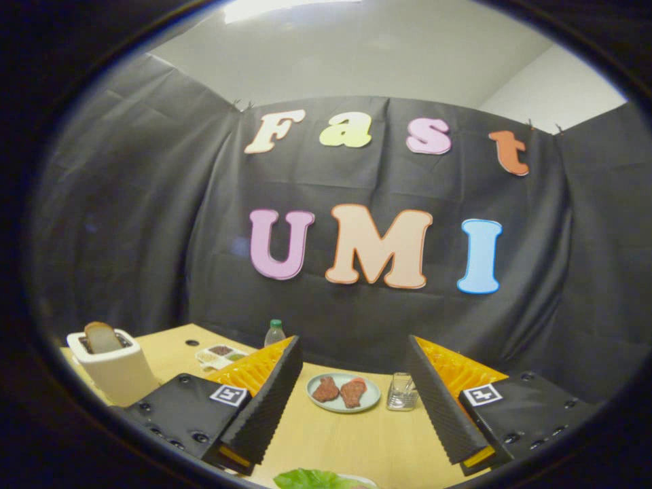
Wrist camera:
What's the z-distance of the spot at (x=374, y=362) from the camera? The depth is 28.1 inches.
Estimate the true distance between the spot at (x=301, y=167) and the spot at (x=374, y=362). The distance is about 36.9 inches.
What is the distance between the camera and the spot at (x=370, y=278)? 29.8 inches, roughly.
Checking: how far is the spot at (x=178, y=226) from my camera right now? 33.5 inches or so.
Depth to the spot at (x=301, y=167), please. Around 34.8 inches.
